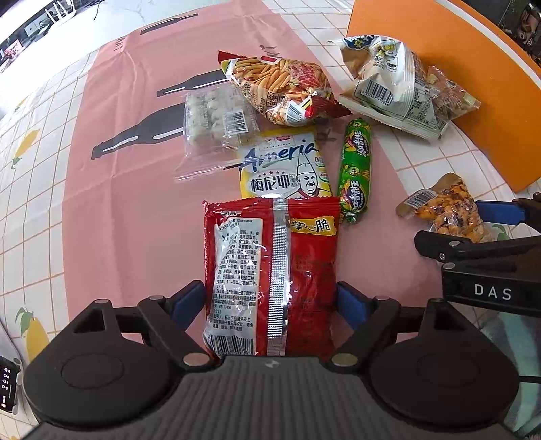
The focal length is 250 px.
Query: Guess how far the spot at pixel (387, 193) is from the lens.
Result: approx. 18 centimetres
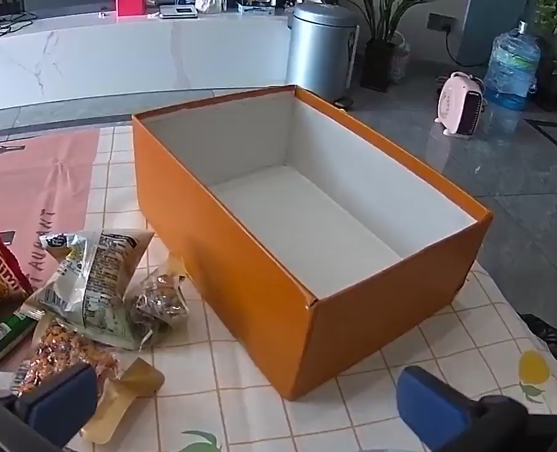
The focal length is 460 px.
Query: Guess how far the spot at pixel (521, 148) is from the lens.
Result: approx. 181 centimetres
